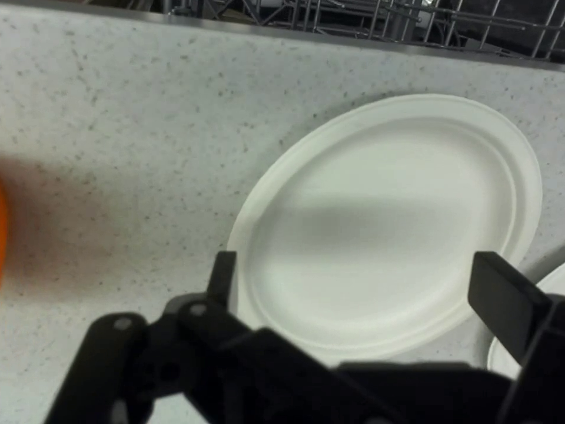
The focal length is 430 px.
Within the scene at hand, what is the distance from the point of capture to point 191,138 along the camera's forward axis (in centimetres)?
19.6

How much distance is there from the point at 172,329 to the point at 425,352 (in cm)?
25.4

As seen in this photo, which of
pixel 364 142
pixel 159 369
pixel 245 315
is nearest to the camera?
pixel 159 369

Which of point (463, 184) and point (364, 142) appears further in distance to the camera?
point (463, 184)

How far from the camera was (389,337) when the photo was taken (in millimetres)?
286

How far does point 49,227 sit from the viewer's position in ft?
0.664

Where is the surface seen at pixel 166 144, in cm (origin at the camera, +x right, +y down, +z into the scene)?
(-5.3, -3.1, 19.5)

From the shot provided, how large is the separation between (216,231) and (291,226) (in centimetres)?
4.0

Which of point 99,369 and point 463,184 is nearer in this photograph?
point 99,369

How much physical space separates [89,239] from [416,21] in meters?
0.447

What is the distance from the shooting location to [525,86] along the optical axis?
8.68 inches

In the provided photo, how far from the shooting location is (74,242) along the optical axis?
0.210 meters

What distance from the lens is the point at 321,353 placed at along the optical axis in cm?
28.6

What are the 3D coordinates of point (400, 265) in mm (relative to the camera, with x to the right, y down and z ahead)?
(72, 33, 269)

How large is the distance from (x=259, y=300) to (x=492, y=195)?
0.148 m

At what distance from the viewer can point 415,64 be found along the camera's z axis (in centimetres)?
20.1

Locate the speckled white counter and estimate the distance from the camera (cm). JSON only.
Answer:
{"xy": [124, 76], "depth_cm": 17.6}

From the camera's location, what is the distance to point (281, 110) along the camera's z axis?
0.652ft
